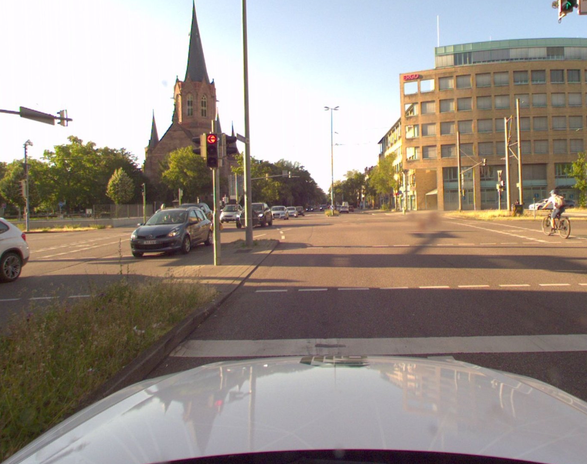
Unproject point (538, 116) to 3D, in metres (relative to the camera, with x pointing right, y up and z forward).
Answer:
(37.10, 17.13, 57.83)

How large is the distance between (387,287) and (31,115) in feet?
66.8

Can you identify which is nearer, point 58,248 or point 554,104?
point 58,248

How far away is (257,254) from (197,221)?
3.20 metres

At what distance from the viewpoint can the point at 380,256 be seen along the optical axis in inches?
424

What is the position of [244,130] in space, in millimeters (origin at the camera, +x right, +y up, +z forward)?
(-1586, 3424, 13993)

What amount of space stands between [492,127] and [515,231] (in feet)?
165

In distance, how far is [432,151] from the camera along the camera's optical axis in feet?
206

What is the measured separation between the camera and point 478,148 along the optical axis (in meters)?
60.0

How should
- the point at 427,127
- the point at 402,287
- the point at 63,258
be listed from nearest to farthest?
the point at 402,287 < the point at 63,258 < the point at 427,127

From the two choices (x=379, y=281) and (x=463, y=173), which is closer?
(x=379, y=281)

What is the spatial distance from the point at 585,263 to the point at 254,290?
291 inches

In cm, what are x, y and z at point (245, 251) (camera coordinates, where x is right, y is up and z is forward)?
(-141, -57, 1297)

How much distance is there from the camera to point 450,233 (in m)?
16.7

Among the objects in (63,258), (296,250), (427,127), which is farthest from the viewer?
(427,127)

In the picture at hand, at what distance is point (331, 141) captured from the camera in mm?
54829

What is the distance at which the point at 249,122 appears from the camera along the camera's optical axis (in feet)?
46.4

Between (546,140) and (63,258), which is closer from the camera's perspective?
(63,258)

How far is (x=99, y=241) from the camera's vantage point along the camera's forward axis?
20.6m

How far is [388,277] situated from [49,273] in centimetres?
840

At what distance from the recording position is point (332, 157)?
55.0 metres

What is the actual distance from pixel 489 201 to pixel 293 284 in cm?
6133

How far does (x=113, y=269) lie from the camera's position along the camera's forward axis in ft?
36.4
